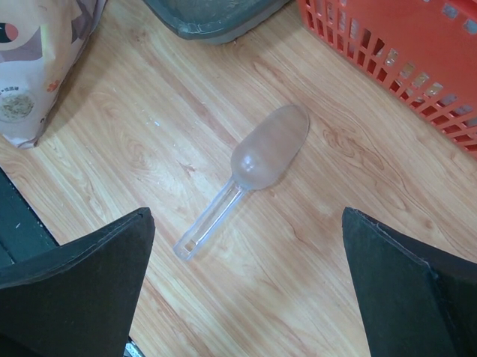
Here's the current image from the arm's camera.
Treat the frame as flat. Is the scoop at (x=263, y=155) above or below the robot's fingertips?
above
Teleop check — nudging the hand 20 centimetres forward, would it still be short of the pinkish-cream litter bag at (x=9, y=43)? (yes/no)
yes
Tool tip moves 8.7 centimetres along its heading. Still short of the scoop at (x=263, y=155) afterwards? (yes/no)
yes
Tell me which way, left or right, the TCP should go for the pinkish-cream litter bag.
left
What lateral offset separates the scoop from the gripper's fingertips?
2.3 centimetres right
